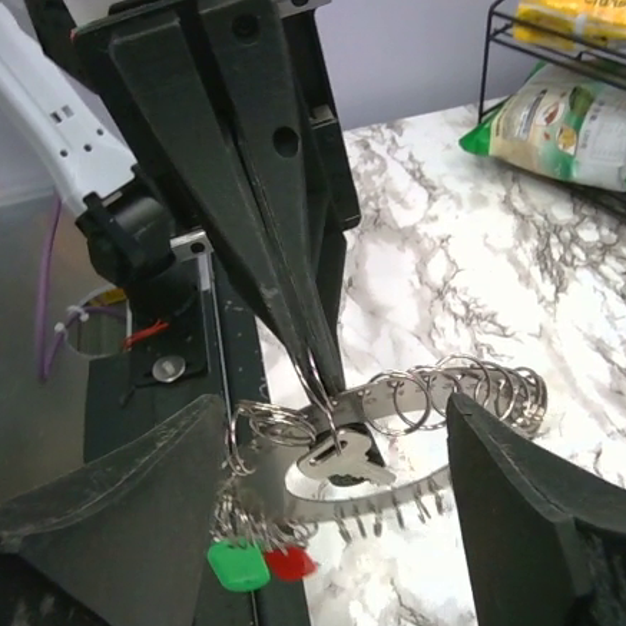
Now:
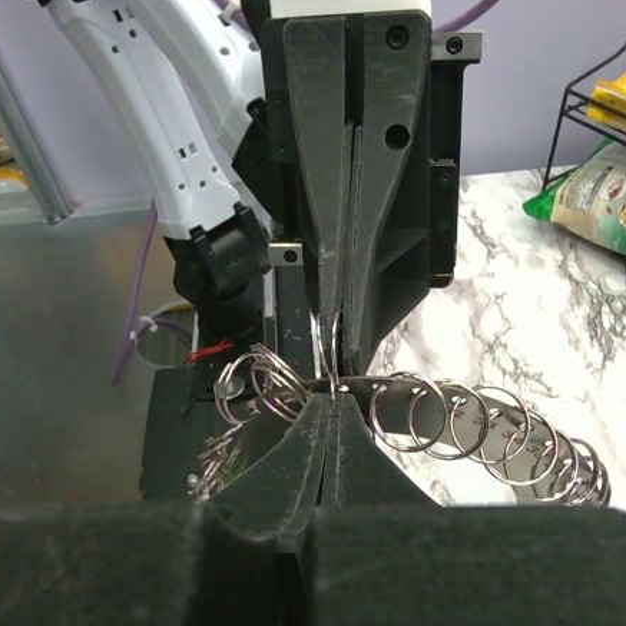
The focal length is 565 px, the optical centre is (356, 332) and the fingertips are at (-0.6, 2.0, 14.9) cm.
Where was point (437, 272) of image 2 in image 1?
[346, 218]
